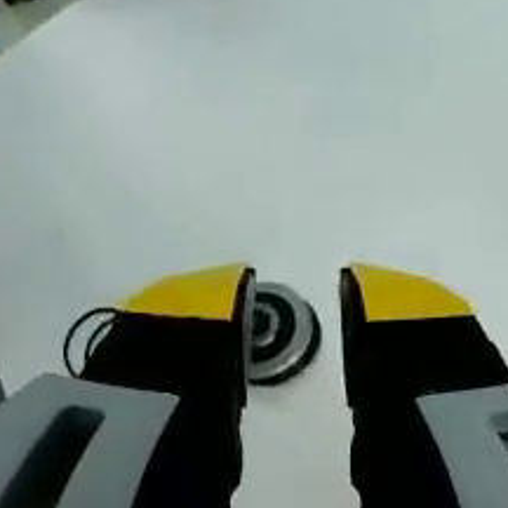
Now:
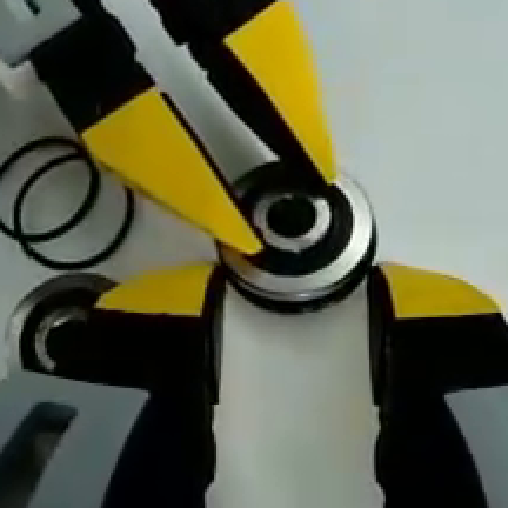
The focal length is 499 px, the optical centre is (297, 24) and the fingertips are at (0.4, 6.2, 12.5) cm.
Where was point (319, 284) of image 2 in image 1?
[285, 361]
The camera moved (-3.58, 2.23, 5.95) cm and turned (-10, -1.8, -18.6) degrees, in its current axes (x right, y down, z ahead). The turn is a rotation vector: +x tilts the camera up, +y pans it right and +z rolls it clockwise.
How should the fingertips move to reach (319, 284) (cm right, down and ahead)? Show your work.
Same point in image 1: (285, 361)
Lens distortion: too large to triangulate
Estimated depth: about 10.8 cm
Right of the camera: about 0.5 cm
Down from the camera: about 6.2 cm
From the fingertips = (right, down, depth) - fingertips = (0.5, 6.2, 10.8) - (0.4, 6.2, 12.5) = (0.1, 0.0, -1.7) cm
If I closed now, would that point be between the fingertips? yes
